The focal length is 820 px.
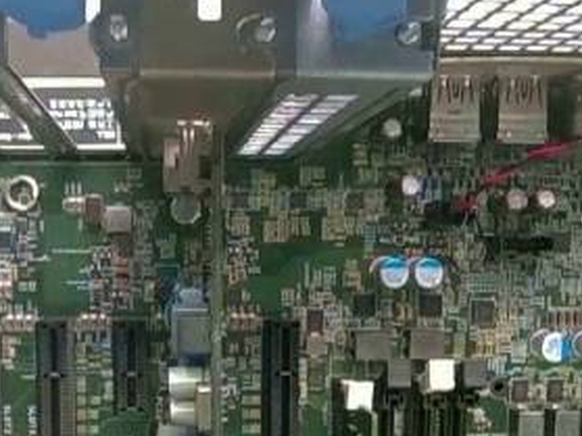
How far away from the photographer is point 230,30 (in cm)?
11.8

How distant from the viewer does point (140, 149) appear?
214 mm

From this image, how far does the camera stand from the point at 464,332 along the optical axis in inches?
9.23

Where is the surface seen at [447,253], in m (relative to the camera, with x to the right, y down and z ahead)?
(0.043, 0.010, 0.235)

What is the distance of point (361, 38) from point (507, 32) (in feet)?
0.240

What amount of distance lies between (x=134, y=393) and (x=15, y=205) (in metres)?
0.060

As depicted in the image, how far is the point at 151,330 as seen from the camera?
0.722ft

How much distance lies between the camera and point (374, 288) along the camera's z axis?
0.758 ft

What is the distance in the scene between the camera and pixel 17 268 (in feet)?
0.708

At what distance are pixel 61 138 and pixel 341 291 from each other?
8.6 cm

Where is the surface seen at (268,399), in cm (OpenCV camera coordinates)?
(-0.6, 5.0, 22.3)

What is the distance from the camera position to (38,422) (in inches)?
8.43

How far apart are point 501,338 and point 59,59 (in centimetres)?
15.9

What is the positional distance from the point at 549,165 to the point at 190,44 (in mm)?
148

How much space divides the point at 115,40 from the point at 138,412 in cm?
13.0

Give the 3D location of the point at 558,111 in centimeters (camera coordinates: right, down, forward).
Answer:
(6.8, -2.7, 22.5)

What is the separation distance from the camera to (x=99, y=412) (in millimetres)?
217

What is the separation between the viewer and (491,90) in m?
0.224
